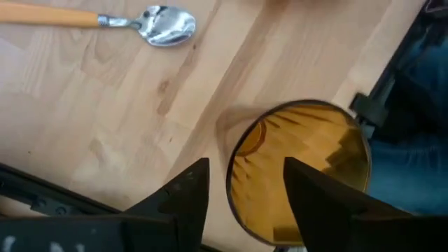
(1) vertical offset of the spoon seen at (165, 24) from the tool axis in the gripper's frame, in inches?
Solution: The up/down move of the end effector in its own frame that lines it up with the spoon seen at (165, 24) is 3.0 inches up.
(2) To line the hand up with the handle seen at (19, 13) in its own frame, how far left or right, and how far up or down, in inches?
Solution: The gripper should go 8.4 inches left and 3.4 inches up.
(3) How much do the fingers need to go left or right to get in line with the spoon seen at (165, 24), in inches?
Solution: Estimate: 2.9 inches left.
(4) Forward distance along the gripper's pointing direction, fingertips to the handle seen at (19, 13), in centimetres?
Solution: 14.9 centimetres more.
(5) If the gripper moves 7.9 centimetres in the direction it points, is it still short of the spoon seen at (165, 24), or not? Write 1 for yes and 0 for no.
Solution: 1
